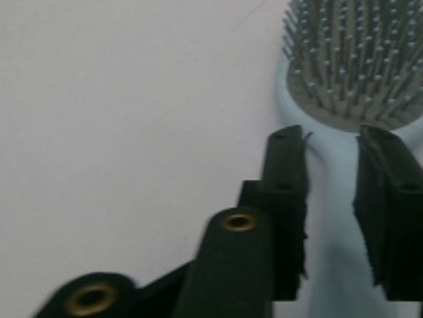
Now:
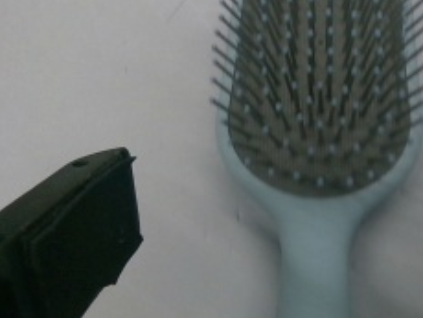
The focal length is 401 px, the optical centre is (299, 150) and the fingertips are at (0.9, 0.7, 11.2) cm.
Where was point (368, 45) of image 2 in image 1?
[401, 29]
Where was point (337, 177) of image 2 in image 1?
[375, 117]
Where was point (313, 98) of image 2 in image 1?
[357, 61]
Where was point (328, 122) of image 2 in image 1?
[368, 75]
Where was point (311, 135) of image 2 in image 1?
[354, 84]
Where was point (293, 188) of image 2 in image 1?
[338, 124]
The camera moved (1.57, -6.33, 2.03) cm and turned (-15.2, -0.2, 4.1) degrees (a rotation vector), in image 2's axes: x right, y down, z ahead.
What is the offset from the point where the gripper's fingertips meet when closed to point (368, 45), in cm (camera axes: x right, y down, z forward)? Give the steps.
Same point in image 1: (401, 29)
Lens distortion: small
With the camera's turn undone = (401, 29) rotated by (15.2, 0.2, -4.1) degrees = (402, -109)
Disparity in y = -109 − 45 = -154 px
Pixels from centre = -109 − 150 = -259 px
Depth = (focal length × move down − pixels from centre × move ahead) / disparity = (401 × (-6.33) − (-259) × 2.03) / (-154) = (-2538.33 − (-525.77)) / (-154) = -2012.56 / (-154) = 13.1 cm
Right of the camera = (x − centre x) × depth / focal length = (368 − 299) × 13.1 / 401 = 2.3 cm
Down from the camera = (y − centre y) × depth / focal length = (45 − 150) × 13.1 / 401 = -3.4 cm
From the fingertips = (right, down, depth) − fingertips = (2.3, -3.4, 13.1) − (0.9, 0.7, 11.2) = (1.4, -4.1, 1.9) cm
Would closing now pinch that exact spot? no
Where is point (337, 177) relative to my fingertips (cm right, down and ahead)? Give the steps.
Same point in image 1: (375, 117)
Lens distortion: small
With the camera's turn undone = (375, 117) rotated by (15.2, 0.2, -4.1) degrees = (375, -1)
Disparity in y = -1 − 177 = -178 px
Pixels from centre = -1 − 150 = -151 px
Depth = (focal length × move down − pixels from centre × move ahead) / disparity = (401 × (-6.33) − (-151) × 2.03) / (-178) = (-2538.33 − (-306.53)) / (-178) = -2231.8 / (-178) = 12.5 cm
Right of the camera = (x − centre x) × depth / focal length = (337 − 299) × 12.5 / 401 = 1.2 cm
Down from the camera = (y − centre y) × depth / focal length = (177 − 150) × 12.5 / 401 = 0.8 cm
From the fingertips = (right, down, depth) − fingertips = (1.2, 0.8, 12.5) − (0.9, 0.7, 11.2) = (0.3, 0.1, 1.3) cm
Would closing now pinch that exact spot? maybe
